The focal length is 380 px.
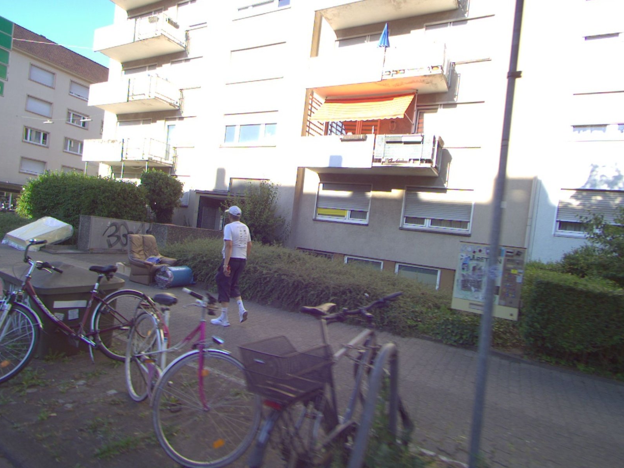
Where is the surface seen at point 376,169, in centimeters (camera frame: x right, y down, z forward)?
(216, -211, 1335)

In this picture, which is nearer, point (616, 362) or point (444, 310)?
point (616, 362)

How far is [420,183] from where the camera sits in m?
13.7

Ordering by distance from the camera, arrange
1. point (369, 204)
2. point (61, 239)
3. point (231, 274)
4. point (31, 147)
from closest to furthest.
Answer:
point (231, 274)
point (61, 239)
point (369, 204)
point (31, 147)

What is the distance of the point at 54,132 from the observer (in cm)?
3665

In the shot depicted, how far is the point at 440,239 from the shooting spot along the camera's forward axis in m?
13.3

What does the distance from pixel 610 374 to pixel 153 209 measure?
15991 mm

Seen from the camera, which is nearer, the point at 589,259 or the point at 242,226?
the point at 242,226

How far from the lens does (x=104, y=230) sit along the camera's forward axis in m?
12.6

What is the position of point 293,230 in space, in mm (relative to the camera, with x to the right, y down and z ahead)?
(-749, -119, 15623)

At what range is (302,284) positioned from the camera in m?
7.28

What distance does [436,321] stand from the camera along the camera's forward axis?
21.6 ft

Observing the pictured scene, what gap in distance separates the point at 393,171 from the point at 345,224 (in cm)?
274

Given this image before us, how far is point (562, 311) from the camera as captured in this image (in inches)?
206

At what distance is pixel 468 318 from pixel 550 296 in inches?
61.9

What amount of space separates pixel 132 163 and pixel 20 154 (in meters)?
23.9

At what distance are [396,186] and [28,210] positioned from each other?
600 inches

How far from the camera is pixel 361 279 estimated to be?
732 cm

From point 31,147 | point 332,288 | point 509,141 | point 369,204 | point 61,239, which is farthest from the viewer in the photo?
point 31,147

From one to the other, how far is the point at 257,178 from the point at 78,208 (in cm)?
725

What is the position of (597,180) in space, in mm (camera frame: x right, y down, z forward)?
(8053, -1439, 11424)

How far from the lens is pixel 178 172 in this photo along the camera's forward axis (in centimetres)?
1841

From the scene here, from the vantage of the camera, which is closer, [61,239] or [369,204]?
[61,239]
